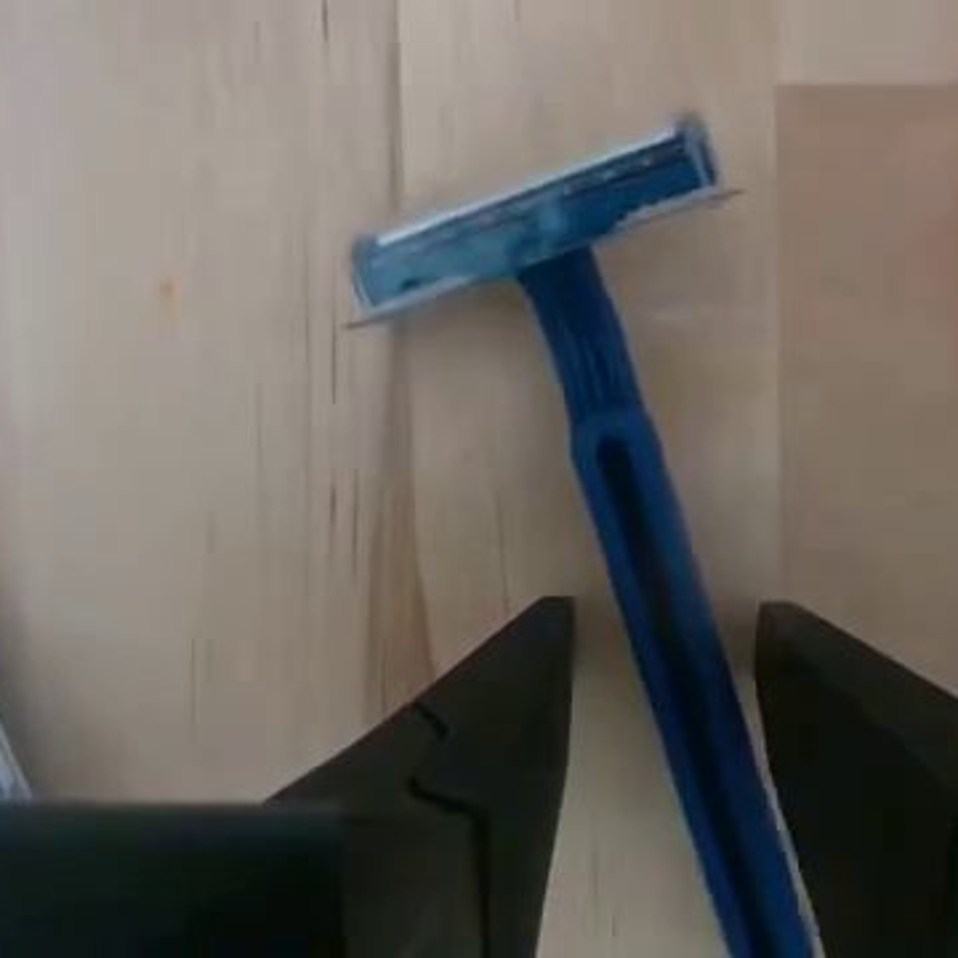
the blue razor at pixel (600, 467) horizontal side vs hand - left
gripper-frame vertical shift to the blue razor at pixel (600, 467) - up 0.9 inches
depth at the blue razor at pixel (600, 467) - 4.0 inches
